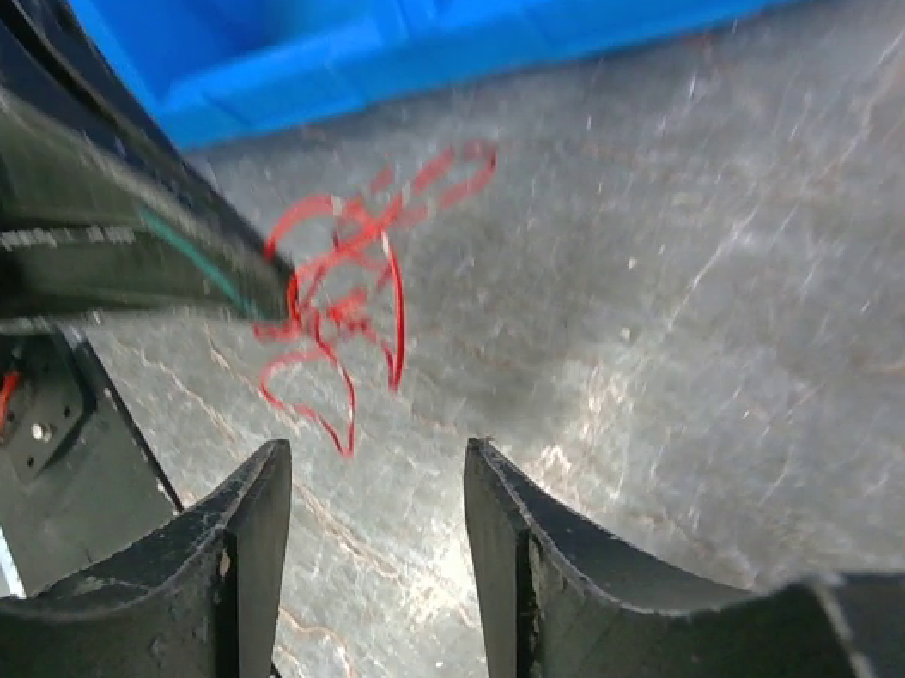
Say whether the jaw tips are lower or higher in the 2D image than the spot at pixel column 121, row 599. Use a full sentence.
The jaw tips are higher in the 2D image.
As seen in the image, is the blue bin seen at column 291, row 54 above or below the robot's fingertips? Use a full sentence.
The blue bin seen at column 291, row 54 appears above the robot's fingertips in the image.
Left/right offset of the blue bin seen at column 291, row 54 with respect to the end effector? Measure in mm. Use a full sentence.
The left-right offset of the blue bin with respect to the end effector is 34 millimetres left.
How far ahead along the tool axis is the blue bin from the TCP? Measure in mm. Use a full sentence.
The forward distance from the fingertips along the approach axis to the blue bin is 200 millimetres.
